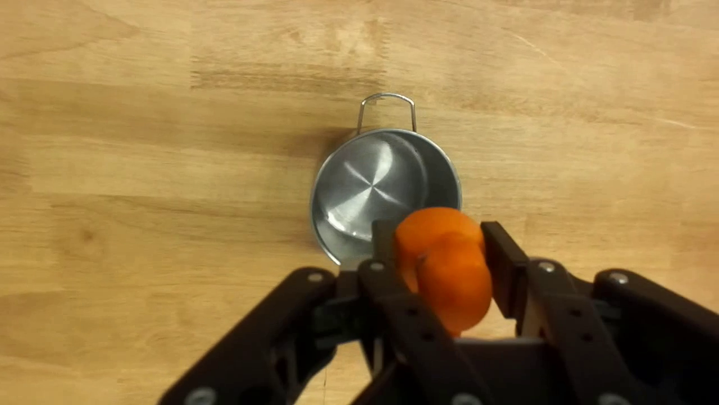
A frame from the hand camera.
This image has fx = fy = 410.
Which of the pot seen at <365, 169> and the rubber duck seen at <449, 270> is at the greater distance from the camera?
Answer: The pot is further.
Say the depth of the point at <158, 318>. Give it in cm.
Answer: The camera is 32.5 centimeters from the point at <158, 318>.
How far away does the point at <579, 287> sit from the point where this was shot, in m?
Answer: 0.124 meters or so.
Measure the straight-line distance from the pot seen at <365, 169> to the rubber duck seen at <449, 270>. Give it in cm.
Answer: I get 16.6 centimeters.
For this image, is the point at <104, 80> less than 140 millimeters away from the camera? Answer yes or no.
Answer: No.
